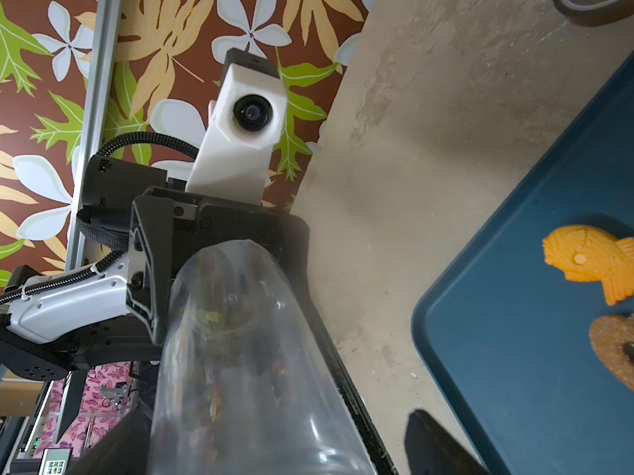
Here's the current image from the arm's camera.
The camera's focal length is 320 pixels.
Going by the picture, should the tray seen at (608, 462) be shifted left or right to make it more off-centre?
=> Right.
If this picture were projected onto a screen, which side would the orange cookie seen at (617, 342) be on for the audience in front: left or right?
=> Right.
